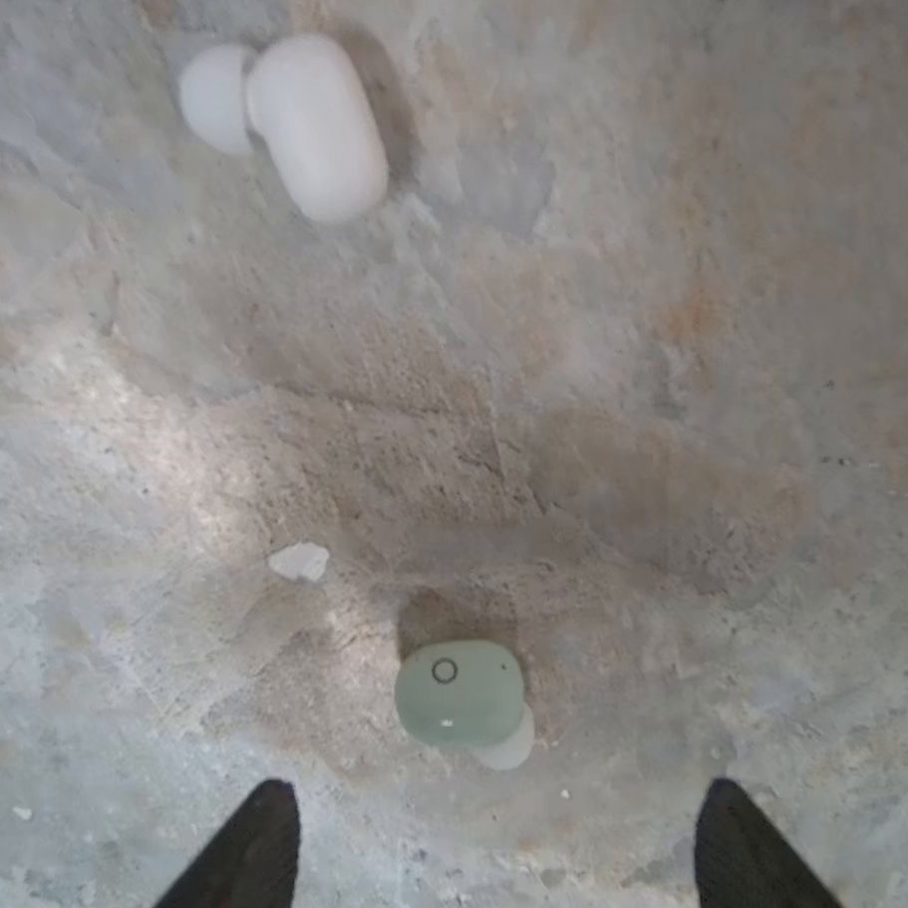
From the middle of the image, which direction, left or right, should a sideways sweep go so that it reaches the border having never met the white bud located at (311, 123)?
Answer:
Right.
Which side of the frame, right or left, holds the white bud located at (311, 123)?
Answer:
Left.
